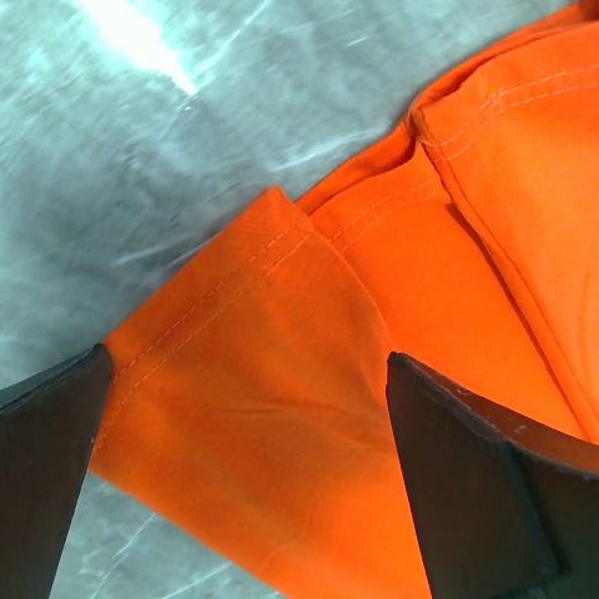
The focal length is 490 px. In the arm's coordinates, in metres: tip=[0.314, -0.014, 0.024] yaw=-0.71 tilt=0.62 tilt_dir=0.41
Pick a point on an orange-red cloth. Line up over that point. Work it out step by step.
Orange-red cloth: at (266, 374)
Spot straight below the gripper: (236, 346)
Offset right in the picture ≈ 0.011 m
Offset up in the picture ≈ -0.011 m
Picture right, in the arm's axes = (cos(yaw), sin(yaw)) = (cos(-0.71), sin(-0.71)) = (0.758, -0.652)
Picture up, in the arm's axes = (-sin(yaw), cos(yaw)) = (0.652, 0.758)
Move = offset right × picture right + offset up × picture up = 0.011 × (0.758, -0.652) + (-0.011) × (0.652, 0.758) = (0.001, -0.016) m
Goal = tip + move = (0.314, -0.014) + (0.001, -0.016) = (0.315, -0.030) m
Length of the move = √(0.001² + (-0.016)²) = 0.016 m
Lined up before moving (within 0.02 m)? 0.016 < 0.02, so yes
